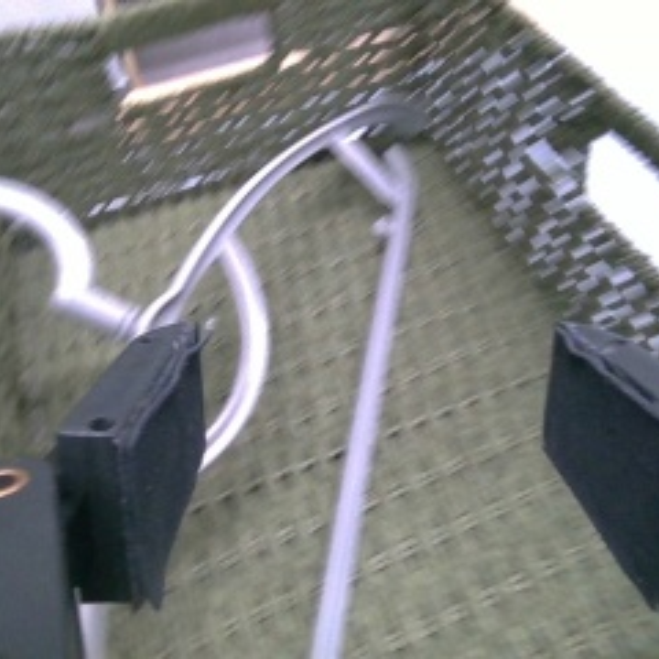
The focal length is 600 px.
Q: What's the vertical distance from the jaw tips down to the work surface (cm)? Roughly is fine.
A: 14
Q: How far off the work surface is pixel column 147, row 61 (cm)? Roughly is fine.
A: 7
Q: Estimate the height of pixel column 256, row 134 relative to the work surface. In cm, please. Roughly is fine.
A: 2
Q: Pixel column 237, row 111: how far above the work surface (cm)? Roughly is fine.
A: 4
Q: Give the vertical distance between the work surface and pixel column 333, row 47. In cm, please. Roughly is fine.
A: 6
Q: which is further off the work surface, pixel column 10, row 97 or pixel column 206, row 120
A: pixel column 10, row 97
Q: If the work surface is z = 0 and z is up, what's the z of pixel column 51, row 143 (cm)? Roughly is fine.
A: 5
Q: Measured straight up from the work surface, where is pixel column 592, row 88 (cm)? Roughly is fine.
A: 11
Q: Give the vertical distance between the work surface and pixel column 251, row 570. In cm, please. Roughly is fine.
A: 0
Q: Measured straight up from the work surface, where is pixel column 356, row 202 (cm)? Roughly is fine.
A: 0
